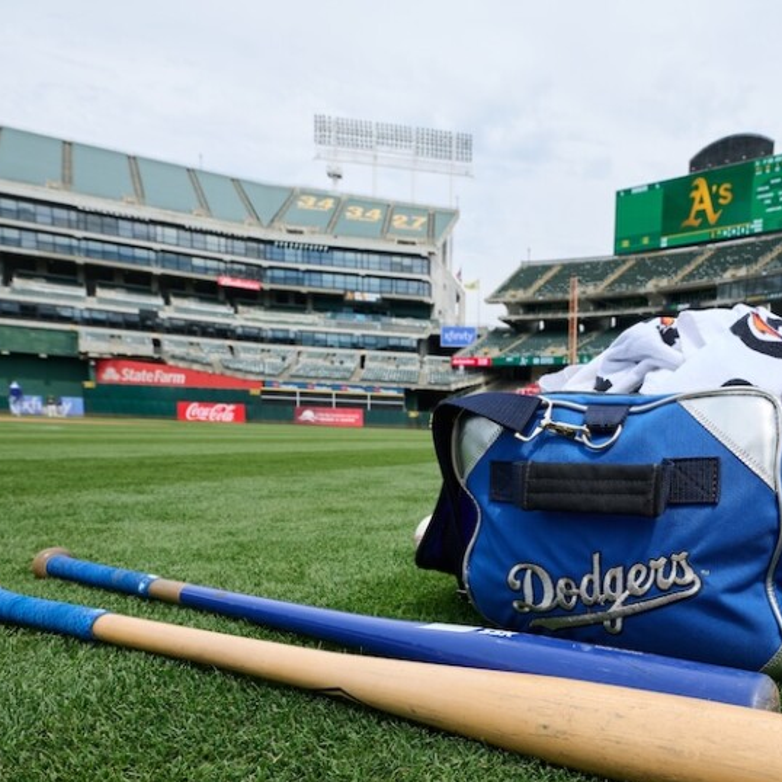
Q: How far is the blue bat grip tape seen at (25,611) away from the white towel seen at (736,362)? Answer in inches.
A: 36.2 in or so.
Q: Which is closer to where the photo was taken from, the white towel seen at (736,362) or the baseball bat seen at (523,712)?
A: The baseball bat is the nearer one.
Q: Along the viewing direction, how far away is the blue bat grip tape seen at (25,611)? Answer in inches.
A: It's 34.6 in away.
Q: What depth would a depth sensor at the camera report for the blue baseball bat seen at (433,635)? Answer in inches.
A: Maybe 29.7 in.
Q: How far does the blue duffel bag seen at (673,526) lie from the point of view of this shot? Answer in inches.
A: About 29.6 in.
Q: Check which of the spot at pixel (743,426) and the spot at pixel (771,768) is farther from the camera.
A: The spot at pixel (743,426) is more distant.
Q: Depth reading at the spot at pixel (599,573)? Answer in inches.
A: Its depth is about 30.8 in.
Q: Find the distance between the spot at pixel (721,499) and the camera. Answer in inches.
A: Around 29.1 in.
